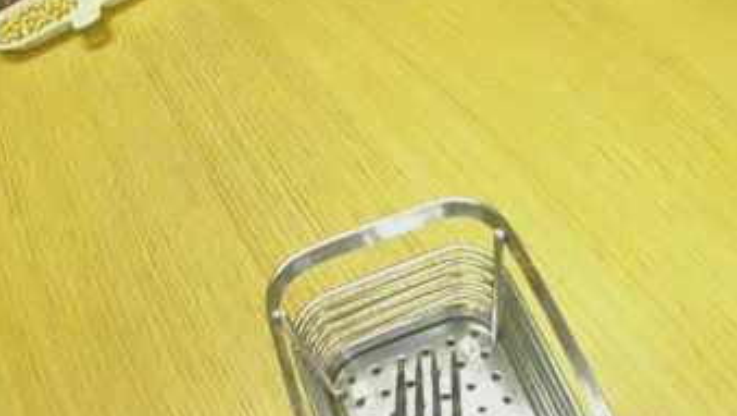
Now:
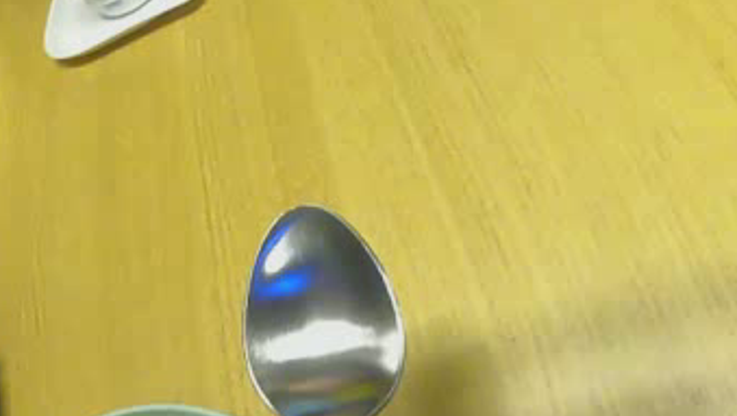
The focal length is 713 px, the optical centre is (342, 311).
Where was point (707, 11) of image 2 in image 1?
[209, 122]
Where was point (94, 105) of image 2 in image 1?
out of view
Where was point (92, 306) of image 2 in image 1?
out of view
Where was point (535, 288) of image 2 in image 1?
[56, 390]
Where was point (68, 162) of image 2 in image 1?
out of view
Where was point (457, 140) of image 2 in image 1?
[5, 276]
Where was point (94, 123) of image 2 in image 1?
out of view
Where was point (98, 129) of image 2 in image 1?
out of view
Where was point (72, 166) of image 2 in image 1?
out of view
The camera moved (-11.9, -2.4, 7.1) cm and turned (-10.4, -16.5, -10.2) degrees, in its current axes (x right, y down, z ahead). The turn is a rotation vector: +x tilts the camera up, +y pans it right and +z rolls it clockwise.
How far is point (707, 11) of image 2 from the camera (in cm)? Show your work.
Same point in image 1: (209, 122)
Lens distortion: too large to triangulate
Estimated depth ≈ 29.1 cm
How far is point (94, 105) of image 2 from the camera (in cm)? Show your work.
Same point in image 1: out of view, so can't triangulate
Estimated depth ≈ 44.7 cm
